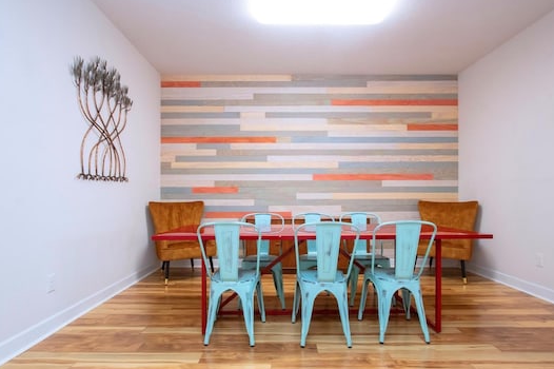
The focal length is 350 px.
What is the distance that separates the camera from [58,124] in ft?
8.68

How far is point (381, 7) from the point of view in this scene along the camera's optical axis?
3024mm

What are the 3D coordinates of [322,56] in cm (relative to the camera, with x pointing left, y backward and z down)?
(-56, -422, -155)

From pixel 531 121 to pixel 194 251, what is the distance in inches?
154

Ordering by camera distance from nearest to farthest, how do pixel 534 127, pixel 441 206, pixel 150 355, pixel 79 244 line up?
pixel 150 355, pixel 79 244, pixel 534 127, pixel 441 206

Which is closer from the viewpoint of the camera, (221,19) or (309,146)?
(221,19)

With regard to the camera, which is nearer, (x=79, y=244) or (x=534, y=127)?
(x=79, y=244)

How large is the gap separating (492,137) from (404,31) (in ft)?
5.63

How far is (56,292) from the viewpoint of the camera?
8.50ft

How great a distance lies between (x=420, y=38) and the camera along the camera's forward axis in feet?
12.2

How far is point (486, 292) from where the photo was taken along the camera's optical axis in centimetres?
355

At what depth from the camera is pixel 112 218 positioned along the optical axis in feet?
11.4

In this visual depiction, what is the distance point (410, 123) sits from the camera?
191 inches

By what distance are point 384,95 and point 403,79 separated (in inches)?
13.4

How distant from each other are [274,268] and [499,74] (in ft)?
11.2

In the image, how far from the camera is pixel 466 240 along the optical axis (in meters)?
4.02

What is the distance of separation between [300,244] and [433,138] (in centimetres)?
241

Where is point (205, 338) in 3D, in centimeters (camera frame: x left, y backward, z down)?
(48, -234, 104)

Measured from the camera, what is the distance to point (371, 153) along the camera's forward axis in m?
4.87

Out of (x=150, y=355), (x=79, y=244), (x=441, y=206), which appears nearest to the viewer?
(x=150, y=355)

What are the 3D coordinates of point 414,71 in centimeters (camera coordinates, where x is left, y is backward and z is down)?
(-188, -474, -155)

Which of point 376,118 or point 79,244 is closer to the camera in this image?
point 79,244

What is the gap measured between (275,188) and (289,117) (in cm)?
101
